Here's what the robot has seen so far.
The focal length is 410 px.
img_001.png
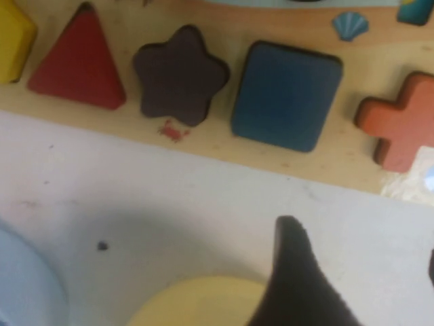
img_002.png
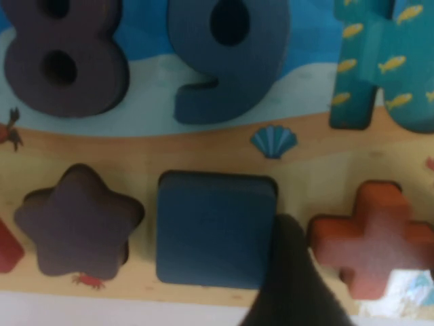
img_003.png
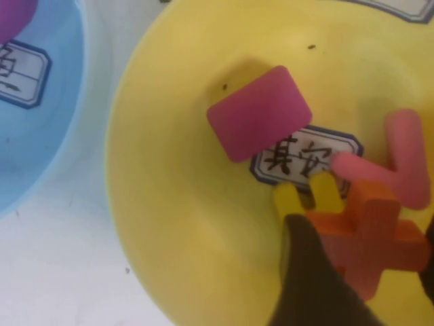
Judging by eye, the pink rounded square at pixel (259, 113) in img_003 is 15 cm from the camera.
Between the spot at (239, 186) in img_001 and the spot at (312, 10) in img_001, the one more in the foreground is the spot at (312, 10) in img_001.
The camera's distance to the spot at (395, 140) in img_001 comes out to 15 cm.
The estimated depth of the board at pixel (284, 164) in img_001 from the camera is 17 cm.
